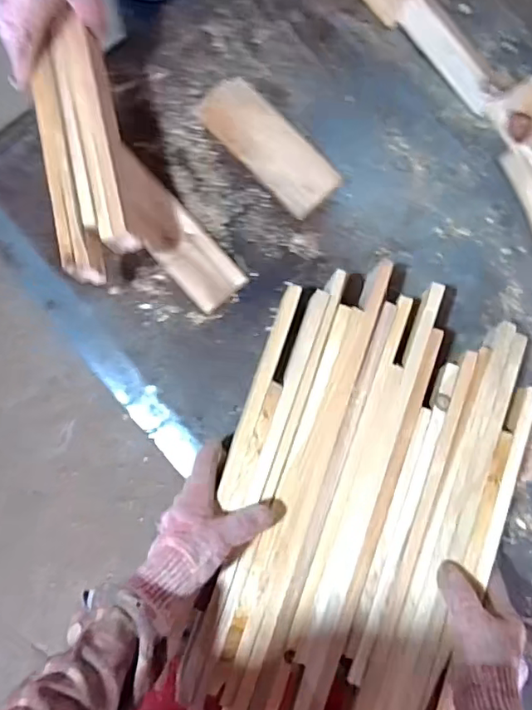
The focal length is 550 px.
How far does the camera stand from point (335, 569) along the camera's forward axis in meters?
0.538

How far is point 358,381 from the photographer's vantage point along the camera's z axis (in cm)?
56.9

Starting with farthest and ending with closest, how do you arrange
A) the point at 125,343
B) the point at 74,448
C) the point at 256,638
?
the point at 74,448, the point at 125,343, the point at 256,638

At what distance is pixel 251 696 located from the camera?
51.2cm

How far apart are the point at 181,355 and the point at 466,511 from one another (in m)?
0.350

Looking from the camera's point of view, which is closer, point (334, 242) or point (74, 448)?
point (334, 242)

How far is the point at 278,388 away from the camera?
1.875 feet

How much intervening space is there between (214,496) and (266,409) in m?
0.100

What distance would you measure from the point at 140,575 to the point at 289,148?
1.638ft

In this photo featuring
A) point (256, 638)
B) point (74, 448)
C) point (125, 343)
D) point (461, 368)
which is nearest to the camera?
point (256, 638)

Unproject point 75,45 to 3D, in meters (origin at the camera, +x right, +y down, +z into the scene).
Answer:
(-0.196, -0.319, 0.575)

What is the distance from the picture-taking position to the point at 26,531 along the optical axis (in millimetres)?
1234

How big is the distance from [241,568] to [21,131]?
1.860ft

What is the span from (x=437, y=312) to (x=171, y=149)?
14.75 inches

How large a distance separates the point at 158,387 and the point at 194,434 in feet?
0.225

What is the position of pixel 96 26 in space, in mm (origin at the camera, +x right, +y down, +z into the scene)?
(-180, -349, 594)

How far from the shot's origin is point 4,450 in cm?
122.6

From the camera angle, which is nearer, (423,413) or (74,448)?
(423,413)

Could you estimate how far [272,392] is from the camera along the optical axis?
57.0cm

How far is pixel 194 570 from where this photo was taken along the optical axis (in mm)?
470

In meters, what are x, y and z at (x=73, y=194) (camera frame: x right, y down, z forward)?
(-0.192, -0.159, 0.551)

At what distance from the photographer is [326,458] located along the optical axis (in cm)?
55.7

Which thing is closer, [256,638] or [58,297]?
[256,638]
